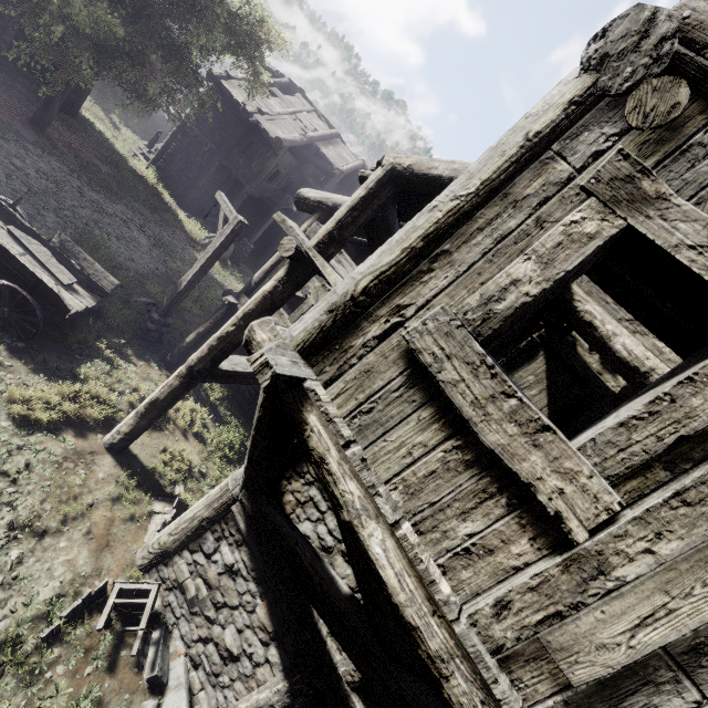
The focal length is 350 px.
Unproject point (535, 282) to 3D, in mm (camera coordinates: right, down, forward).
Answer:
(974, -382, 1895)

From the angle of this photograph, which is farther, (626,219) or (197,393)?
(197,393)

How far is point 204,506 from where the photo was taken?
526 centimetres

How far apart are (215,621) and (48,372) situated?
5549 mm

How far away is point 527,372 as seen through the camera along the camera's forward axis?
33.6 ft

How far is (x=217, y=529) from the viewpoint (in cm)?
521

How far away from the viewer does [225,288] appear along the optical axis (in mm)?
17188

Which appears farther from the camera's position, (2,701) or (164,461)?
(164,461)

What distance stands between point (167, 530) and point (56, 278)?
6.02 meters

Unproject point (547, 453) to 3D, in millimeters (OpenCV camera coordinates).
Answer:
(955, 490, 1752)

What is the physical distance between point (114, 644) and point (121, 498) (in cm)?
220

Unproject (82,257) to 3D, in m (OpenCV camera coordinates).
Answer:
(-6.26, -2.23, 8.16)

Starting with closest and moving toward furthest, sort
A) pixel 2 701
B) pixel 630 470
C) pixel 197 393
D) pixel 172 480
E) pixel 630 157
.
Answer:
pixel 630 470
pixel 630 157
pixel 2 701
pixel 172 480
pixel 197 393

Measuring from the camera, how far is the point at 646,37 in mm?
1813

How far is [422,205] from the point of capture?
5977 millimetres

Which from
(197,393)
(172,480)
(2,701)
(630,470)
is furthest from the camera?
(197,393)

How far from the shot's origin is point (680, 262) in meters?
1.65

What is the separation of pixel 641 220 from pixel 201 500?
19.5ft

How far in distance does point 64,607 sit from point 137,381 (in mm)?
4934

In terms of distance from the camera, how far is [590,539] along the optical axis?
1.66m

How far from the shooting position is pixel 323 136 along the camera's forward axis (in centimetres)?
2169

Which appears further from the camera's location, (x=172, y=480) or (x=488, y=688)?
(x=172, y=480)

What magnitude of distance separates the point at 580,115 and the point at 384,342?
1651 millimetres
